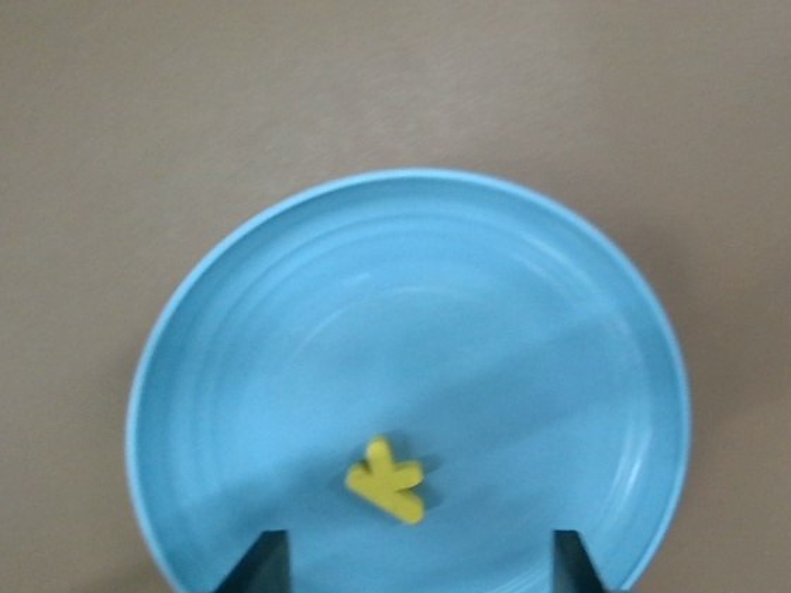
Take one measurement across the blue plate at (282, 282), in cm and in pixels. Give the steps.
Real size ≈ 19.6 cm
Opposite edges: (127, 422), (690, 422)
Size in the image = 690 - 127 = 563 px
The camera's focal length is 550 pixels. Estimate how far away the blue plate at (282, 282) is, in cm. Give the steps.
Depth = focal length * real size / size in the image = 550 * 19.6 / 563 = 19.1 cm
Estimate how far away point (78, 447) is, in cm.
20.1
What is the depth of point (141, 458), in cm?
18.3
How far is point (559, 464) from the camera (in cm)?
21.7
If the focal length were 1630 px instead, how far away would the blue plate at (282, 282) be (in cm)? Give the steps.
Depth = focal length * real size / size in the image = 1630 * 19.6 / 563 = 56.7 cm
